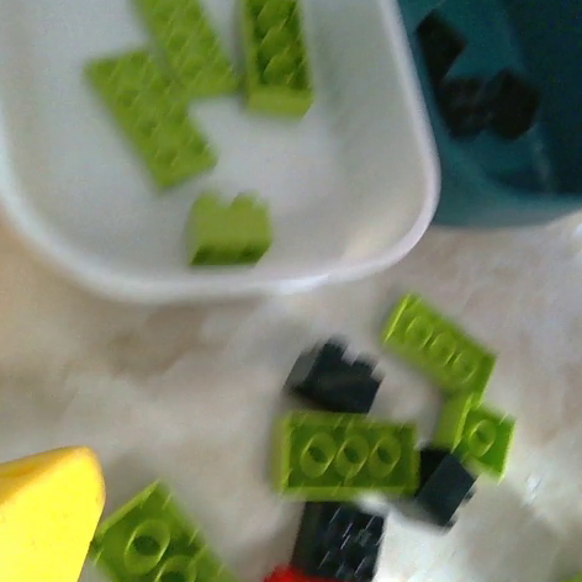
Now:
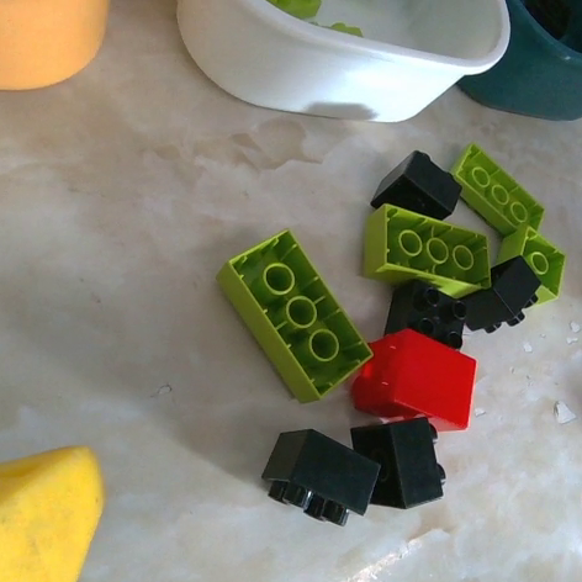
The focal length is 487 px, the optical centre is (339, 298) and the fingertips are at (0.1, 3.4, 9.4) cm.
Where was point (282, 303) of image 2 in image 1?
[151, 576]
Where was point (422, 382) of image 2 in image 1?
out of view
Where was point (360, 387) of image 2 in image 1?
out of view
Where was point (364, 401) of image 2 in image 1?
out of view
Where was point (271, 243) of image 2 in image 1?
[139, 502]
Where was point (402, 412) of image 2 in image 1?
out of view
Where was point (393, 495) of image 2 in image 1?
out of view
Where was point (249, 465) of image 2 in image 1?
out of view
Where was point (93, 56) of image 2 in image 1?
out of view
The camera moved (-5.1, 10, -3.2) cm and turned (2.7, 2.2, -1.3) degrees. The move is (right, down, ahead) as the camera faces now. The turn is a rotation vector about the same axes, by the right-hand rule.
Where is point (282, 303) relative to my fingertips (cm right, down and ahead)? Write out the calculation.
In image 1: (151, 576)
Lens distortion: small
Corrected for the turn = (151, 576) rotated by (-2.7, -2.2, 1.3) degrees = (116, 607)
Parallax in y = 607 − 303 = 304 px
Pixels from centre = 607 − 298 = 309 px
Depth = (focal length × move down − pixels from centre × move ahead) / parallax = (487 × 10 − 309 × (-3.2)) / 304 = (4870 − (-988.8)) / 304 = 5858.8 / 304 = 19.3 cm
Right of the camera = (x − centre x) × depth / focal length = (282 − 339) × 19.3 / 487 = -2.3 cm
Down from the camera = (y − centre y) × depth / focal length = (303 − 298) × 19.3 / 487 = 0.2 cm
Offset = (right, down, depth) − fingertips = (-2.3, 0.2, 19.3) − (0.1, 3.4, 9.4) = (-2.4, -3.2, 9.9) cm
Between the fingers? no
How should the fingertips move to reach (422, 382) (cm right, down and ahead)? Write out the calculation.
In image 1: out of view, so can't triangulate
Estimated depth ≈ 19.7 cm
Right of the camera = (x − centre x) × depth / focal length = (422 − 339) × 19.7 / 487 = 3.4 cm
Down from the camera = (y − centre y) × depth / focal length = (382 − 298) × 19.7 / 487 = 3.4 cm
Offset = (right, down, depth) − fingertips = (3.4, 3.4, 19.7) − (0.1, 3.4, 9.4) = (3.3, 0.0, 10.3) cm
Between the fingers? no
